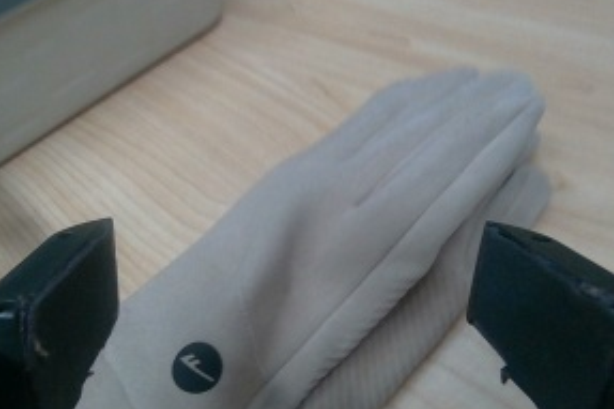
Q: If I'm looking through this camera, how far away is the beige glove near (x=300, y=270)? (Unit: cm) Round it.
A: 16 cm
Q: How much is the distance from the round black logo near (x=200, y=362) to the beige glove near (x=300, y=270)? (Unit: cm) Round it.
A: 5 cm
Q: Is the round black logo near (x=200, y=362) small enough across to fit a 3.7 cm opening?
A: yep
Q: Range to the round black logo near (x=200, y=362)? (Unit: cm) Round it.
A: 14 cm
